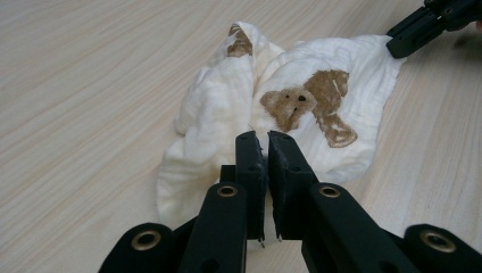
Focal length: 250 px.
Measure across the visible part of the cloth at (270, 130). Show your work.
Actual size ≈ 15.2 cm
Edges: (174, 121), (375, 140)
Size in pixels = √((375 − 174)² + (140 − 121)²) = 202 px
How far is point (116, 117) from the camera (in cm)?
19.9
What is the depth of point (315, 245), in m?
0.071
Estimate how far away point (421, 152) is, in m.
0.186
